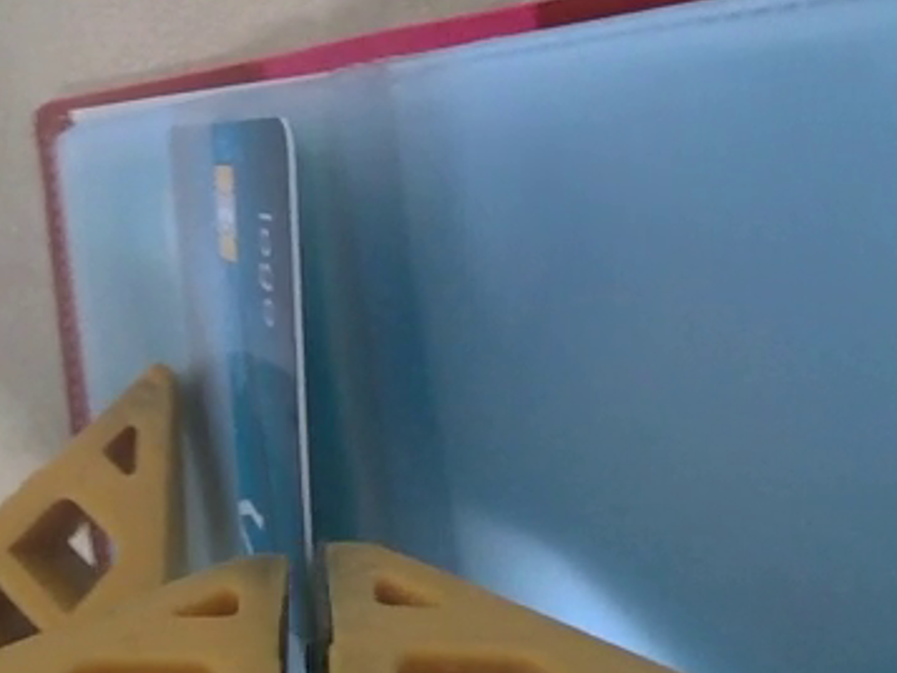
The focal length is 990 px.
What is the two-direction offset between the gripper axis and the red card holder at pixel x=687, y=295? (Unit: cm) Use signs: + is right and up.
Answer: 3.3, 2.9
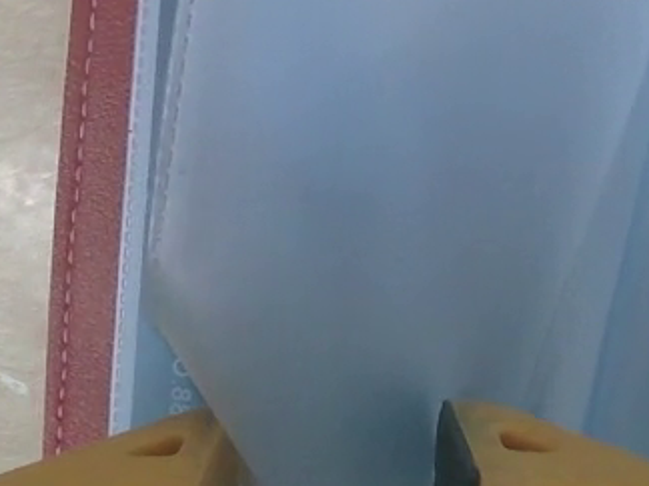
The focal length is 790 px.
What is the two-direction offset between the gripper axis and the card holder at pixel x=79, y=183? (Unit: cm) Count right and up as positive.
Answer: -3.8, 1.9
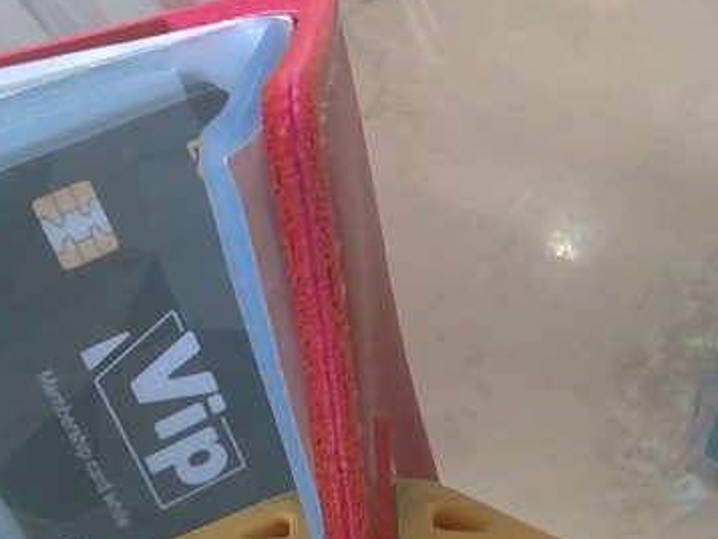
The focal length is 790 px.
What is the two-direction offset between the gripper axis and the dark VIP card at pixel x=103, y=367? (Unit: cm) Positive means right and up.
Answer: -3.9, 0.3
